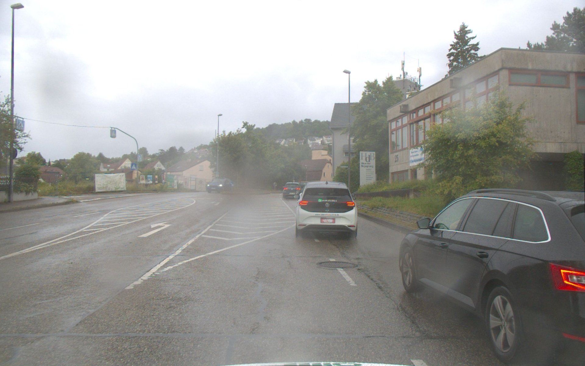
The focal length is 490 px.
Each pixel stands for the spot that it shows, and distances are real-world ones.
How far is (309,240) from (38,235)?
769cm

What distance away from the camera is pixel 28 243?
39.2 ft

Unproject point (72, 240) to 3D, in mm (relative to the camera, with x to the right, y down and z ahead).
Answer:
(-5816, 1487, 12744)

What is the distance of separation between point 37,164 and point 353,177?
29.2 metres

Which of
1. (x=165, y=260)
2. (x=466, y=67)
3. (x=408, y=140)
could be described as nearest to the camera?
(x=165, y=260)

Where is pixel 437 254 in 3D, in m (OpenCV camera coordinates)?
(1.69, 0.86, 5.93)

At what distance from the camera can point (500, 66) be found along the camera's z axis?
80.9 ft

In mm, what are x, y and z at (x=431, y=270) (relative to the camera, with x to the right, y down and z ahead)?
(1678, 1074, 6153)

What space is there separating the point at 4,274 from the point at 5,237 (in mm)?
6497

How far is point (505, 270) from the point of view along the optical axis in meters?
4.45

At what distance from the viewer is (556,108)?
82.0 feet

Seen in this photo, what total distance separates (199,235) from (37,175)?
851 inches

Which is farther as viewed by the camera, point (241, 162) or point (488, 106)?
point (241, 162)

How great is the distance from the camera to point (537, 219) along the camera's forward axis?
13.8 ft

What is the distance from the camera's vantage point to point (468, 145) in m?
14.9

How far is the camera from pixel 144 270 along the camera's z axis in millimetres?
8593

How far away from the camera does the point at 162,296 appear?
6532mm

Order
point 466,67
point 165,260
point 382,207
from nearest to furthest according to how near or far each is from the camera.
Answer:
point 165,260 → point 382,207 → point 466,67

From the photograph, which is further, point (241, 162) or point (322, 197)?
point (241, 162)

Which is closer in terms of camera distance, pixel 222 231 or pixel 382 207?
pixel 222 231

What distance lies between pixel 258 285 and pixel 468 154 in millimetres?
9546

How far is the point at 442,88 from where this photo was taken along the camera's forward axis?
101ft

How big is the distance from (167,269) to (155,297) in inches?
84.9
